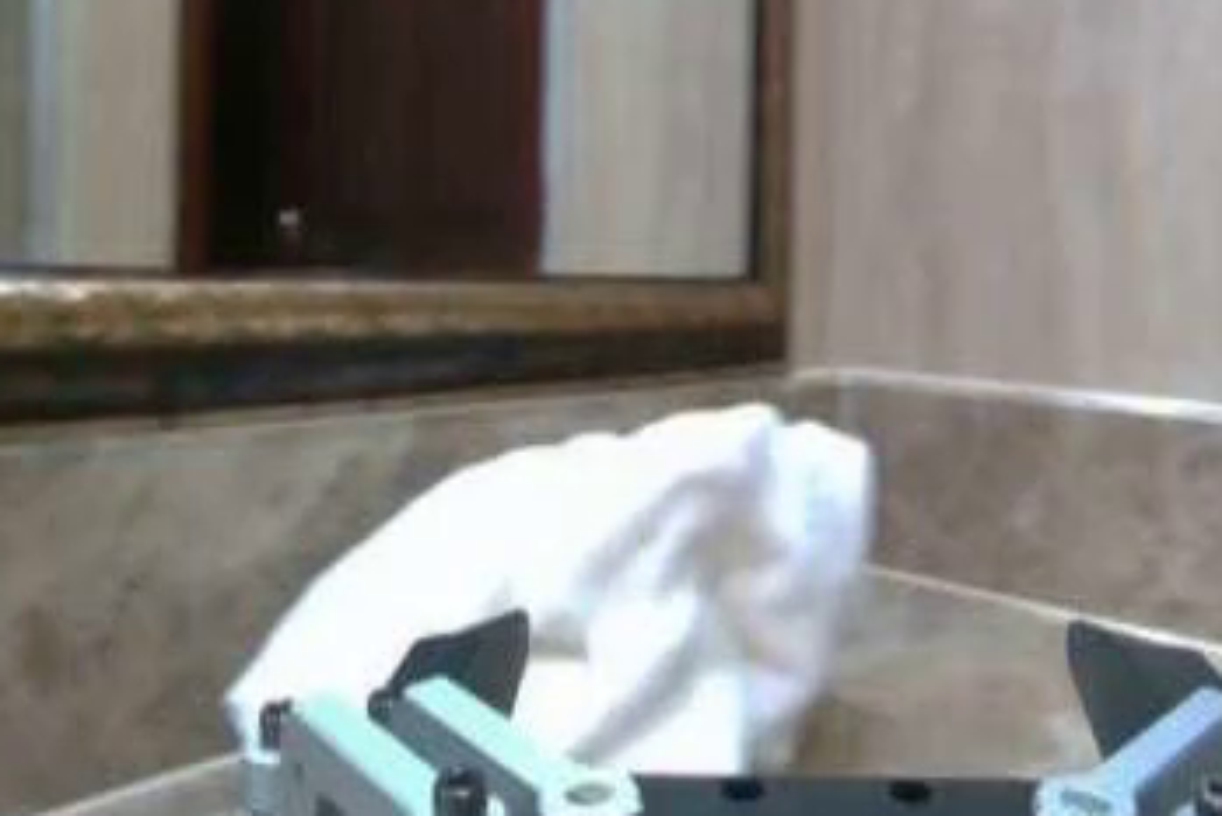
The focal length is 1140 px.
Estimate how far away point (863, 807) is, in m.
0.132
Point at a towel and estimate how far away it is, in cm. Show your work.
Pixel: (677, 555)
Opposite edges: (333, 564), (846, 599)
Size in pixels = sqrt((846 - 333)^2 + (599 - 564)^2) = 514 px
True size: about 22.9 cm
Depth = focal length * true size / size in pixels = 1140 * 22.9 / 514 = 50.8 cm
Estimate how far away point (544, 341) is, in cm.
66.7
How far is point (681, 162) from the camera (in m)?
1.050
